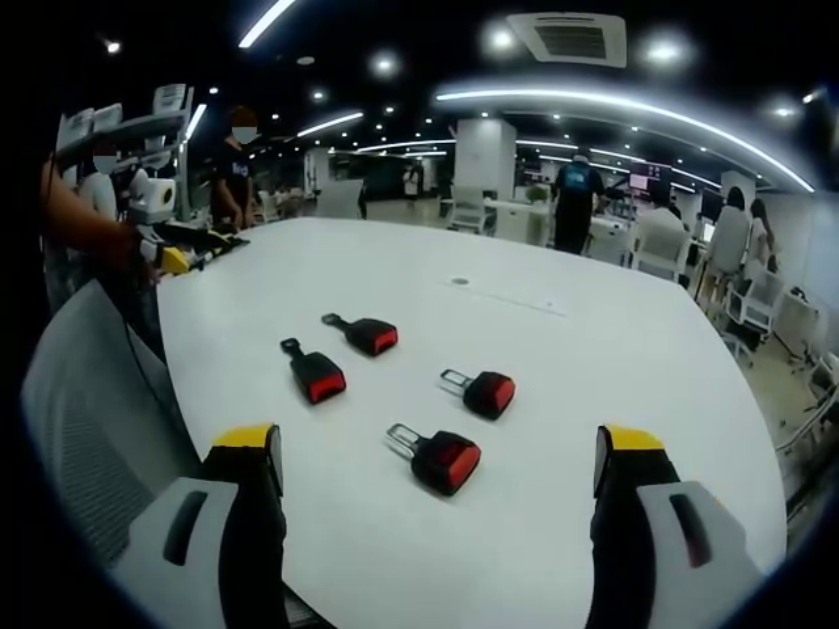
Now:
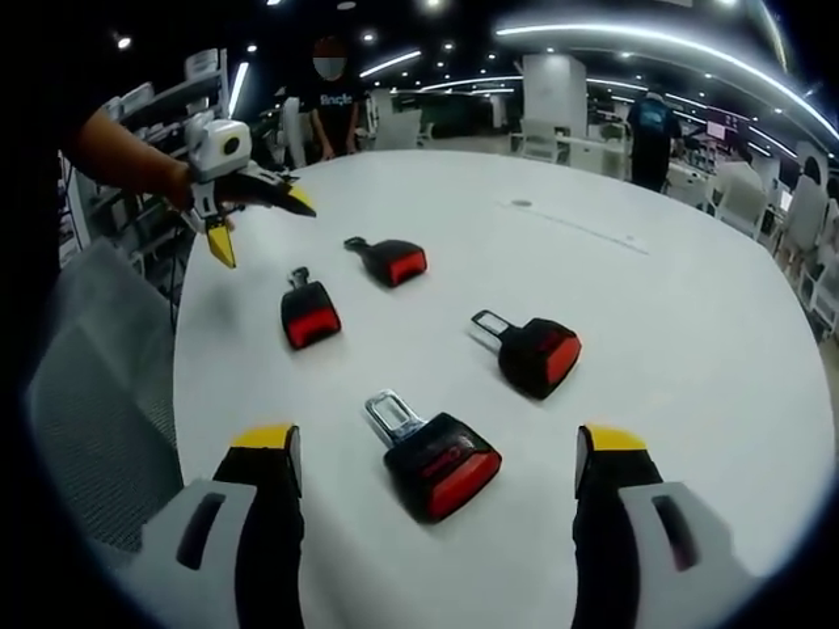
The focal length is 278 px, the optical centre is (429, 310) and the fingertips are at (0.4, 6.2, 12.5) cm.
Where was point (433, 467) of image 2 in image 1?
[446, 457]
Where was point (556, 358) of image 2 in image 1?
[500, 395]
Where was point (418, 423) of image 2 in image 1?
[426, 438]
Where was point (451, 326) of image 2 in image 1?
[425, 381]
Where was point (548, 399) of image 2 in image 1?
[498, 420]
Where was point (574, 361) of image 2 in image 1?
[512, 395]
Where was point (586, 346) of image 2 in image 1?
[518, 386]
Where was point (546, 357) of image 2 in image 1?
[494, 394]
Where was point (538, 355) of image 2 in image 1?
[489, 394]
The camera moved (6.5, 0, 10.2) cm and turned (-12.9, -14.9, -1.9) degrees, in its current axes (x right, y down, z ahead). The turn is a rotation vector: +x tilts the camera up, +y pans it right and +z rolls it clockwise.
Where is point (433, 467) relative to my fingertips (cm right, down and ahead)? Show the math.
Same point in image 1: (446, 457)
Lens distortion: large, but it mostly cancels out here
Corrected for the turn = (446, 457) rotated by (12.9, 14.9, 1.9) degrees = (513, 390)
Parallax in x = 513 − 433 = 80 px
Pixels from centre = 513 − 429 = 84 px
Depth = (focal length × move right − pixels from centre × move ahead) ÷ parallax = (278 × 6.5 − 84 × 10.2) ÷ 80 = (1807 − 856.8) ÷ 80 = 950.2 ÷ 80 = 11.9 cm
Right of the camera ≈ 0.2 cm
Down from the camera ≈ 7.6 cm
Offset = (right, down, depth) − fingertips = (0.2, 7.6, 11.9) − (0.4, 6.2, 12.5) = (-0.2, 1.4, -0.6) cm
Between the fingers? maybe
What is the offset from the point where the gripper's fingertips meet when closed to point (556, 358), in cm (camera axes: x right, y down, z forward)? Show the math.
Same point in image 1: (500, 395)
Lens distortion: too large to triangulate
Estimated depth ≈ 16.8 cm
Right of the camera ≈ 8.4 cm
Down from the camera ≈ 3.2 cm
Offset = (right, down, depth) − fingertips = (8.4, 3.2, 16.8) − (0.4, 6.2, 12.5) = (8.0, -3.0, 4.3) cm
Between the fingers? no
